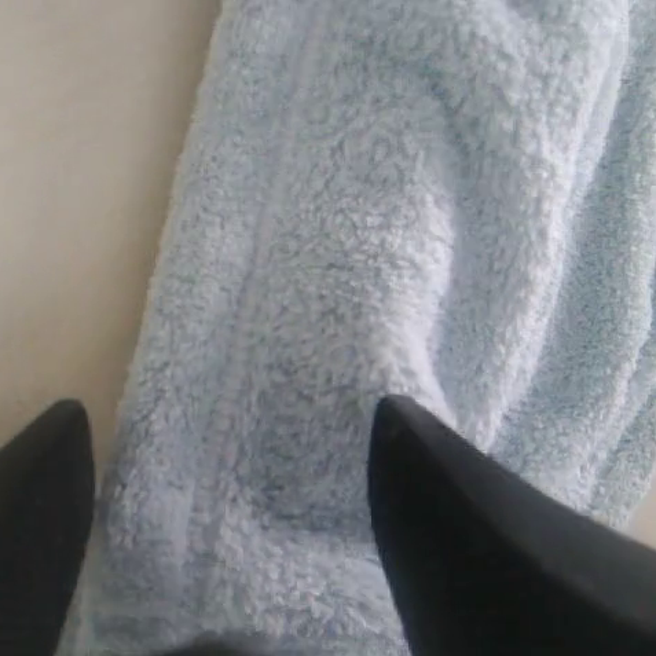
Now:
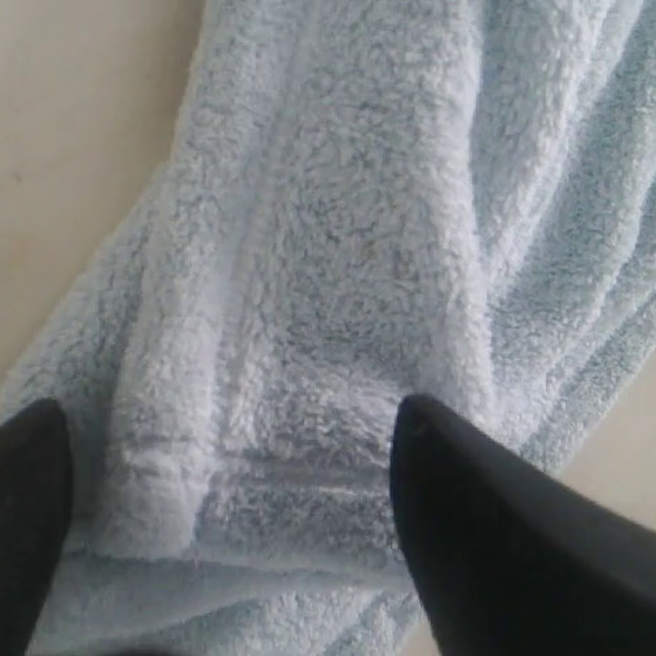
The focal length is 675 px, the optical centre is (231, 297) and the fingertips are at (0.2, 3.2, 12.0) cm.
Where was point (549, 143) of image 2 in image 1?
[540, 272]
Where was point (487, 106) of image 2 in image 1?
[473, 246]
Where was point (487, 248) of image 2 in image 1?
[494, 376]
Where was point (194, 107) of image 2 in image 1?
[163, 278]
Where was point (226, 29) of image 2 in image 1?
[191, 207]
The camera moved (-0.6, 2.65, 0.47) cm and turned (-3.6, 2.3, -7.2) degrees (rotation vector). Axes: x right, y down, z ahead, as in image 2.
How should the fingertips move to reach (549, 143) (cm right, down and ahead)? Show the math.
Same point in image 1: (540, 272)
Lens distortion: small
Corrected for the turn = (540, 272) rotated by (3.6, -2.3, 7.2) degrees = (512, 267)
Shift in y = 267 − 143 = 124 px
Pixels from centre = 267 − 297 = -30 px
Depth = (focal length × move down − pixels from centre × move ahead) / shift = (675 × 2.65 − (-30) × 0.47) / 124 = (1788.75 − (-14.1)) / 124 = 1802.85 / 124 = 14.5 cm
Right of the camera = (x − centre x) × depth / focal length = (549 − 231) × 14.5 / 675 = 6.8 cm
Down from the camera = (y − centre y) × depth / focal length = (143 − 297) × 14.5 / 675 = -3.3 cm
Offset = (right, down, depth) − fingertips = (6.8, -3.3, 14.5) − (0.2, 3.2, 12.0) = (6.6, -6.5, 2.5) cm
Between the fingers? no
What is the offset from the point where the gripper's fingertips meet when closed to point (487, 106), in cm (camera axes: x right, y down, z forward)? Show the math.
Same point in image 1: (473, 246)
Lens distortion: small
Corrected for the turn = (473, 246) rotated by (3.6, -2.3, 7.2) degrees = (451, 233)
Shift in y = 233 − 106 = 127 px
Pixels from centre = 233 − 297 = -64 px
Depth = (focal length × move down − pixels from centre × move ahead) / shift = (675 × 2.65 − (-64) × 0.47) / 127 = (1788.75 − (-30.08)) / 127 = 1818.83 / 127 = 14.3 cm
Right of the camera = (x − centre x) × depth / focal length = (487 − 231) × 14.3 / 675 = 5.4 cm
Down from the camera = (y − centre y) × depth / focal length = (106 − 297) × 14.3 / 675 = -4.0 cm
Offset = (right, down, depth) − fingertips = (5.4, -4.0, 14.3) − (0.2, 3.2, 12.0) = (5.2, -7.2, 2.3) cm
Between the fingers? no
